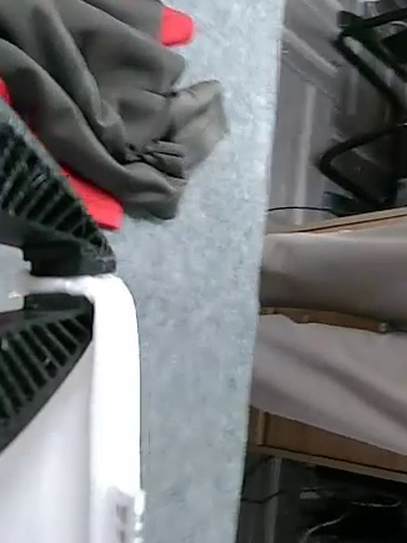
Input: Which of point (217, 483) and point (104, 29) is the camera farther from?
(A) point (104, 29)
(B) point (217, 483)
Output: (B) point (217, 483)
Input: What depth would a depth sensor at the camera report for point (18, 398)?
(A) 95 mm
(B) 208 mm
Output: (A) 95 mm
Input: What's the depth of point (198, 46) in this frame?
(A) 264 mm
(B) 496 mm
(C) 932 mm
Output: (B) 496 mm
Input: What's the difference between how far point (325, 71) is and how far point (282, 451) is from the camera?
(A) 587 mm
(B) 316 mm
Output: (A) 587 mm
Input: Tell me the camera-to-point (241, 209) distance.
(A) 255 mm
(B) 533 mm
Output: (B) 533 mm
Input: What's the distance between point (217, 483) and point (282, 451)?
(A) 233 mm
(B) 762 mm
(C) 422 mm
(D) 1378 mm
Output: (B) 762 mm
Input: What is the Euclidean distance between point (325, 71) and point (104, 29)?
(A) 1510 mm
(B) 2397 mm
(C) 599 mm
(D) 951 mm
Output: (A) 1510 mm
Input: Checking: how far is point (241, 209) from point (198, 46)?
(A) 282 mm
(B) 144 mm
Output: (B) 144 mm
